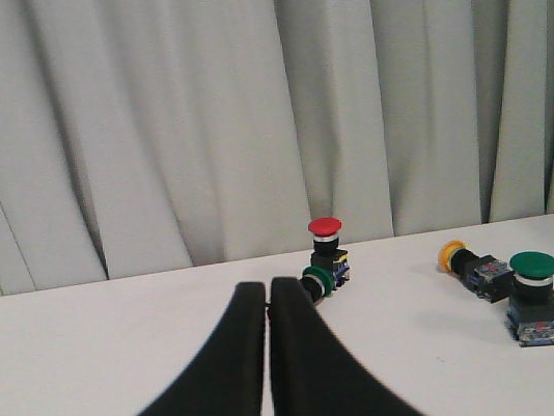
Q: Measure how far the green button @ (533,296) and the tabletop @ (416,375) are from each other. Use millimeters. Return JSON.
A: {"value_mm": 118}
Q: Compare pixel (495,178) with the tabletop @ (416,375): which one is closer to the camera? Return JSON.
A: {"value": "tabletop @ (416,375)"}
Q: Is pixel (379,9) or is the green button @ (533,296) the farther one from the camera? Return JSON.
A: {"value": "pixel (379,9)"}
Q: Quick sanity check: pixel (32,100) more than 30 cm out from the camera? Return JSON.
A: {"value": true}
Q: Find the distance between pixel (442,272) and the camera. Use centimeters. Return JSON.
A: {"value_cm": 57.4}
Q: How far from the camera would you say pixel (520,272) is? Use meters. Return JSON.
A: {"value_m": 0.424}
